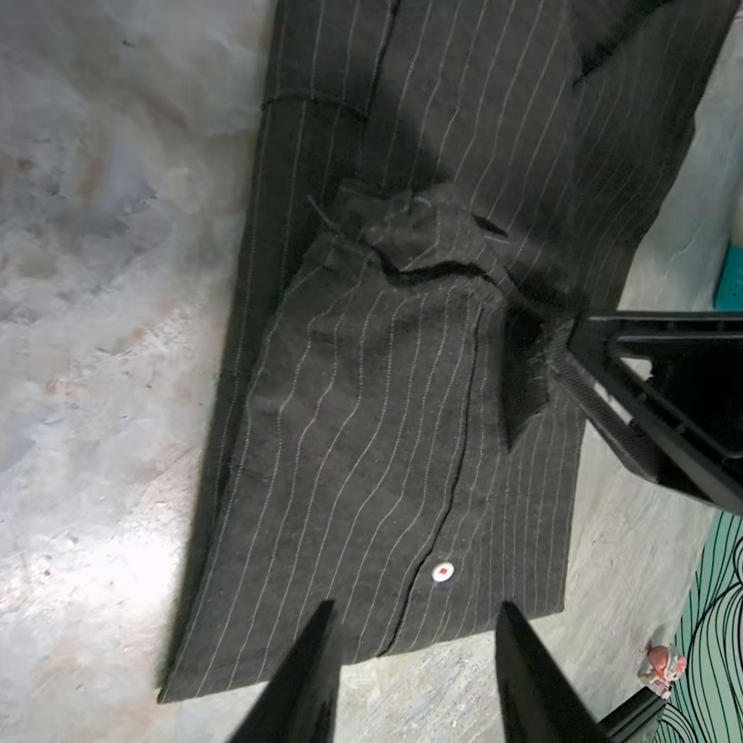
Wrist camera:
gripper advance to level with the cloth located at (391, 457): 3.8 inches.
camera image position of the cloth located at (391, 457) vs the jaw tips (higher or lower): Higher.
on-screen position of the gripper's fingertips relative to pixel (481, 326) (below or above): Below.
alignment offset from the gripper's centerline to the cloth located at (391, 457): Left by 0.4 inches, down by 1.2 inches.
